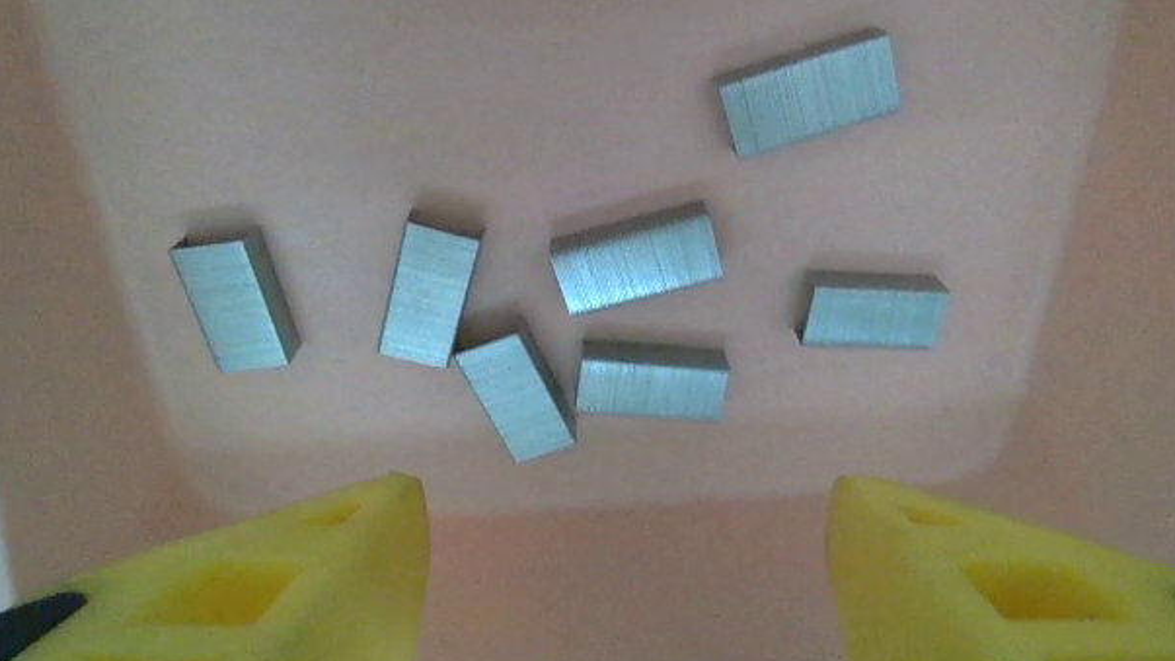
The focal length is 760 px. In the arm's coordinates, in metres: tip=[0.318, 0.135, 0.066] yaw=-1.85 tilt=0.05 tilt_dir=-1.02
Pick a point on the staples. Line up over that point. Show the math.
Staples: pixel (638, 254)
Going straight down, the gripper lands at: (621, 308)
Gap right in the image ≈ 0.003 m
Gap up in the image ≈ 0.013 m
Image right, in the arm's axes = (cos(yaw), sin(yaw)) = (cos(-1.85), sin(-1.85)) = (-0.276, -0.961)
Image up, in the arm's axes = (-sin(yaw), cos(yaw)) = (0.961, -0.276)
Move = gap right × image right + gap up × image up = 0.003 × (-0.276, -0.961) + 0.013 × (0.961, -0.276) = (0.012, -0.006) m
Goal = tip + move = (0.318, 0.135) + (0.012, -0.006) = (0.330, 0.129) m
Length of the move = √(0.012² + (-0.006)²) = 0.013 m
Lined up to begin with (within 0.02 m)? 0.013 < 0.02, so yes
